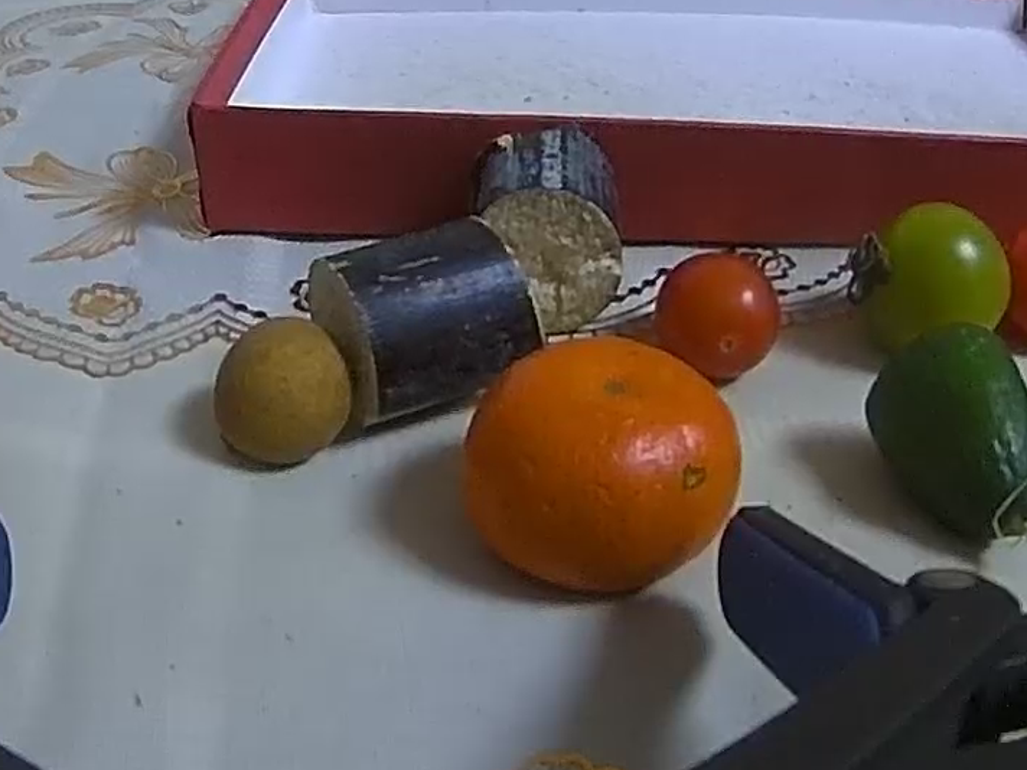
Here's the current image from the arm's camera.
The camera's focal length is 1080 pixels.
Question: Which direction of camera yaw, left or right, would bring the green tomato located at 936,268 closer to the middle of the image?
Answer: right

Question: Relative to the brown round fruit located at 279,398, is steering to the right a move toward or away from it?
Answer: away from

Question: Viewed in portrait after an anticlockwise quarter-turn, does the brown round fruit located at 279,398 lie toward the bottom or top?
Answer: bottom

